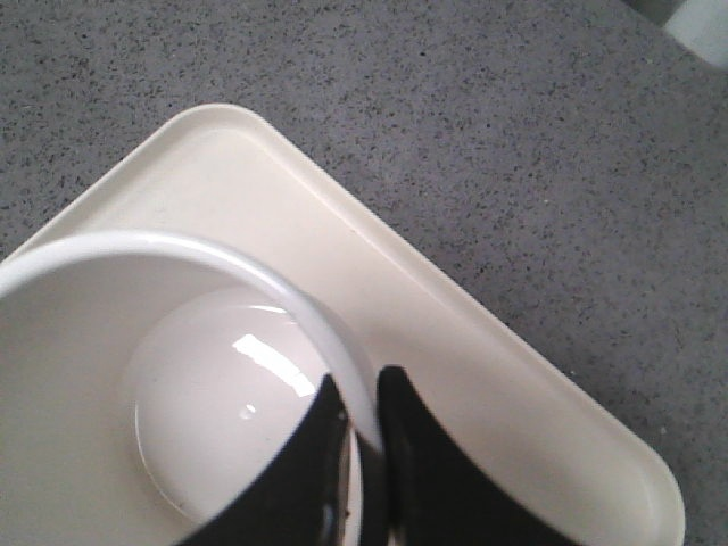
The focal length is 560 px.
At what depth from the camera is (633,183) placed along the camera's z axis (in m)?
0.302

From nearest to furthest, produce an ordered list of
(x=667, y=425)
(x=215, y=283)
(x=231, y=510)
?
(x=231, y=510) → (x=215, y=283) → (x=667, y=425)

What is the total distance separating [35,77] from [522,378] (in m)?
0.296

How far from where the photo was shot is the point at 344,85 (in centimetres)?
31.2

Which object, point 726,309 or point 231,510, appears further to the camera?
point 726,309

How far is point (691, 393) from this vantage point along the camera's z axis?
10.67 inches

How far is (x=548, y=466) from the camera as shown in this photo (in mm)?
254

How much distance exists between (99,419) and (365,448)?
0.092 metres

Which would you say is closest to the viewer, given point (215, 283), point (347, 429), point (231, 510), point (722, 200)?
point (231, 510)

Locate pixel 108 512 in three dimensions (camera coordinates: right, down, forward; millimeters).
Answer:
(-65, 65, 145)

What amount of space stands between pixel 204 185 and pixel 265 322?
0.148 metres

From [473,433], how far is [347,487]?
0.198 m

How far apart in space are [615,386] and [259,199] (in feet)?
0.646

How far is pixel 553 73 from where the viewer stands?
0.320 meters

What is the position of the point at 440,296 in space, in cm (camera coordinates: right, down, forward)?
(3.9, 1.8, 27.4)

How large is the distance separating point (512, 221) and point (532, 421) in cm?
10.0

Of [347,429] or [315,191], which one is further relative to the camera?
[315,191]

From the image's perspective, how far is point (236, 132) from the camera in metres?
0.296

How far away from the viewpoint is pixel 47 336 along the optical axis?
12.8cm

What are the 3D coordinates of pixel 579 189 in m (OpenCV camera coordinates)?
(0.117, -0.038, 0.300)

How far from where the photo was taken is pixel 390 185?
0.295m

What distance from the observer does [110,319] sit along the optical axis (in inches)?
5.48

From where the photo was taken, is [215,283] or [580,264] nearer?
[215,283]
